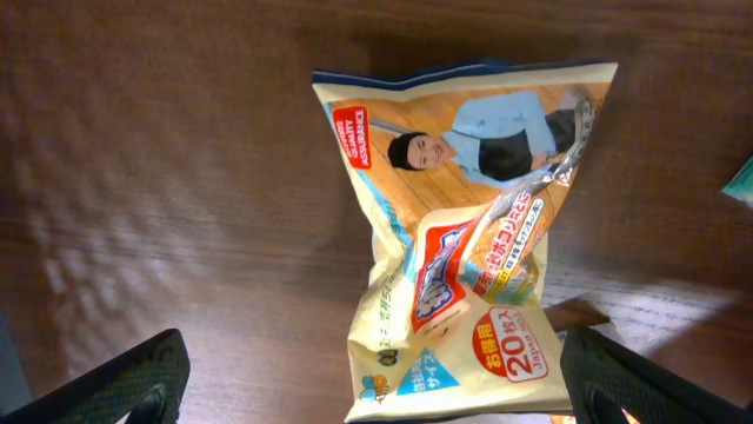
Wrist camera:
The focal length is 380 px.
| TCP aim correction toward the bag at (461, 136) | right by 3.8 cm / up by 2.8 cm |
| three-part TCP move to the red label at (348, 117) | left by 1.2 cm / up by 3.5 cm / forward by 10.2 cm |
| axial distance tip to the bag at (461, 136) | 9.6 cm |
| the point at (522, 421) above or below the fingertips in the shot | below |
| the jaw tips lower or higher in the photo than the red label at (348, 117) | lower |
